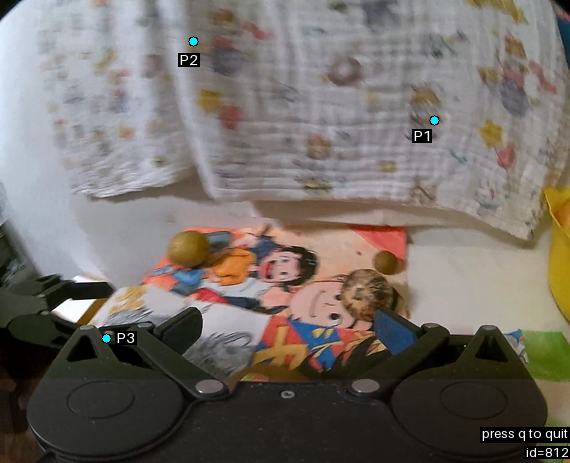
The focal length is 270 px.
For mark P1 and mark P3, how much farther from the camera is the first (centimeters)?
Subtracting the depth of mark P3 from that of mark P1 gives 14.9 centimetres.
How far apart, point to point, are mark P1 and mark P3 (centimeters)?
The straight-line distance between mark P1 and mark P3 is 30.3 centimetres.
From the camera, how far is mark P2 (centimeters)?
In camera coordinates, mark P2 has a depth of 21.2 centimetres.
